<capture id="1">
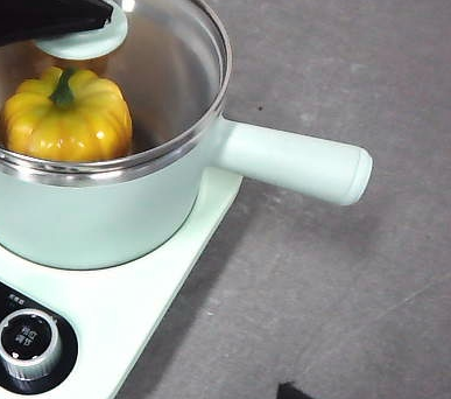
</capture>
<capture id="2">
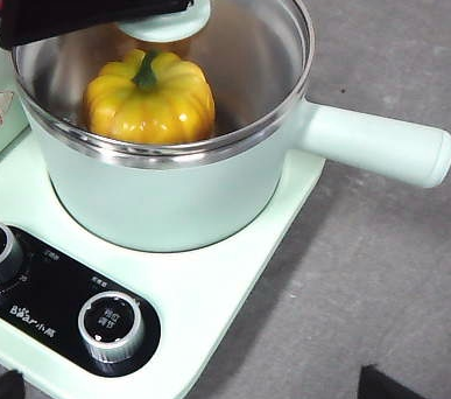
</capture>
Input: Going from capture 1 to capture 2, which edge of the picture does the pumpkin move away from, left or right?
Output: left
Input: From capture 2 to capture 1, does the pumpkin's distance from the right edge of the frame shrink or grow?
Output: grow
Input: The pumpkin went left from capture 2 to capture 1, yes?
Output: yes
